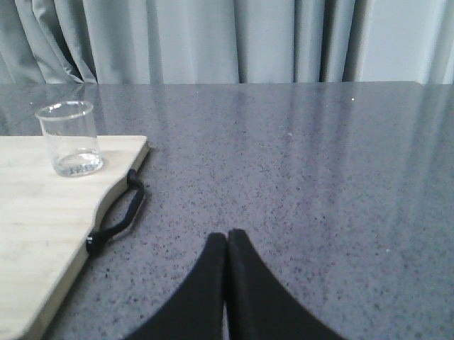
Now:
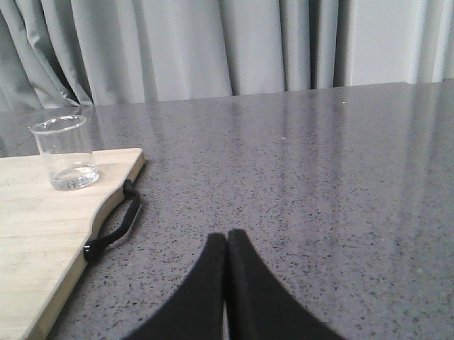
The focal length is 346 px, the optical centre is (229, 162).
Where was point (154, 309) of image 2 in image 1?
[156, 308]
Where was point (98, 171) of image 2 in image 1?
[103, 158]
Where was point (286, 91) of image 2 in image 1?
[294, 82]
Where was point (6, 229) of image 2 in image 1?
[8, 213]
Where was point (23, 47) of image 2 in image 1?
[27, 18]
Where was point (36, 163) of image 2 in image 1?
[39, 145]
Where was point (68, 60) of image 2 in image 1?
[74, 35]
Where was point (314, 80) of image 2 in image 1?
[324, 73]
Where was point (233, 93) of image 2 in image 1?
[240, 81]
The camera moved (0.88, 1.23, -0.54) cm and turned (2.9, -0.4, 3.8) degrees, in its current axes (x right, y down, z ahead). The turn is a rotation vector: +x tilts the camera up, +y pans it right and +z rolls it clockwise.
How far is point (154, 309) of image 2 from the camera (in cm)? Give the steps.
Match in image 1: (156, 308)
Lens distortion: small
Corrected for the turn = (156, 308) rotated by (-2.9, 0.4, -3.8) degrees = (167, 333)
Disparity in y = 333 - 309 = 24 px
Pixels from centre = 333 - 162 = 171 px
Depth = (focal length × move down - pixels from centre × move ahead) / disparity = (346 × 1.23 - 171 × (-0.54)) / 24 = (425.58 - (-92.34)) / 24 = 517.92 / 24 = 21.6 cm
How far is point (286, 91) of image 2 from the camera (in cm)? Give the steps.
Match in image 1: (294, 82)
Lens distortion: small
Corrected for the turn = (294, 82) rotated by (-2.9, 0.4, -3.8) degrees = (291, 96)
Disparity in x = 291 - 286 = 5 px, too small to triangulate
Depth by eye ≈ 73.0 cm
